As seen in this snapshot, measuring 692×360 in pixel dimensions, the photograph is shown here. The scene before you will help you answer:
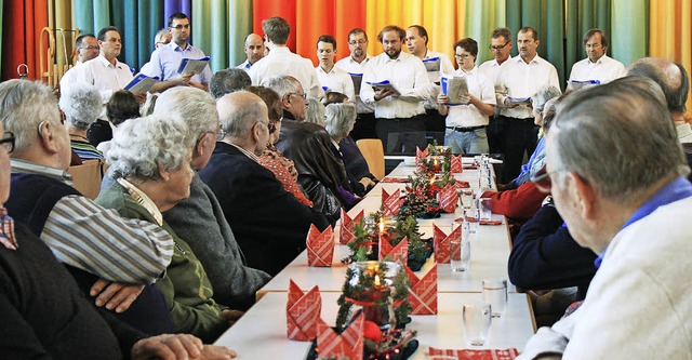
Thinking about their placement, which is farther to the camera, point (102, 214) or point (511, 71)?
point (511, 71)

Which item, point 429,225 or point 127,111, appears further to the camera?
point 127,111

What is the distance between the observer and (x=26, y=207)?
8.11ft

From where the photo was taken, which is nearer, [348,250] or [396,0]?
[348,250]

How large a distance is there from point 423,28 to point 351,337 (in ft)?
27.7

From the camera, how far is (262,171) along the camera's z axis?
13.8 feet

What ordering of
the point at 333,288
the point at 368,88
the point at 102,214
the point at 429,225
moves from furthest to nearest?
the point at 368,88 > the point at 429,225 > the point at 333,288 > the point at 102,214

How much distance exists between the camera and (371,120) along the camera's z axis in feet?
33.6

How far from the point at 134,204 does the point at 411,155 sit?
5803mm

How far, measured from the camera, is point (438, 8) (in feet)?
36.5

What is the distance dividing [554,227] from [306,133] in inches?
113

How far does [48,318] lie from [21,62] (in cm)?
875

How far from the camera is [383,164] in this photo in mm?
8672

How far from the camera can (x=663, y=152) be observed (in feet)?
5.20

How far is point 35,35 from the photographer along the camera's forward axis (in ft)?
34.2

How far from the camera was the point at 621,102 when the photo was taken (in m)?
1.58

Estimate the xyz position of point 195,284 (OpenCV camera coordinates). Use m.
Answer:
(-0.47, 0.33, 3.11)

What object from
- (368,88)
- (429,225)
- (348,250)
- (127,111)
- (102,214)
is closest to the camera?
(102,214)

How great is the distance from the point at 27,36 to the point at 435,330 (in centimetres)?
878

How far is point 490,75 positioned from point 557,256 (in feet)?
24.4

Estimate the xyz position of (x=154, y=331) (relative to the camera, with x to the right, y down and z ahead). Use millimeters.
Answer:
(-522, 412, 2723)

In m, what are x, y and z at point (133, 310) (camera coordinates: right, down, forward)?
(-0.56, 0.35, 2.65)

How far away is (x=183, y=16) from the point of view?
395 inches
